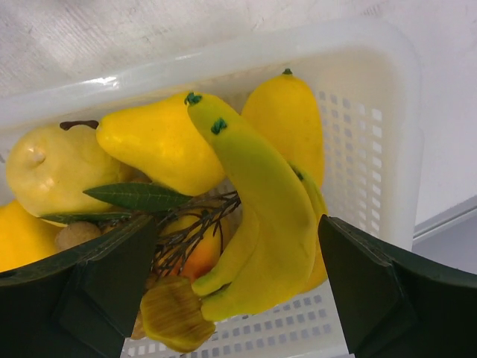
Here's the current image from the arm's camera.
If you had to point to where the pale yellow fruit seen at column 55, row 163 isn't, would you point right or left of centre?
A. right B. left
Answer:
A
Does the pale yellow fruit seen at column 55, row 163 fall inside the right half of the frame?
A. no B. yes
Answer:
A
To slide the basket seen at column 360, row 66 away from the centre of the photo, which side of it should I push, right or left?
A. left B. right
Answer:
A
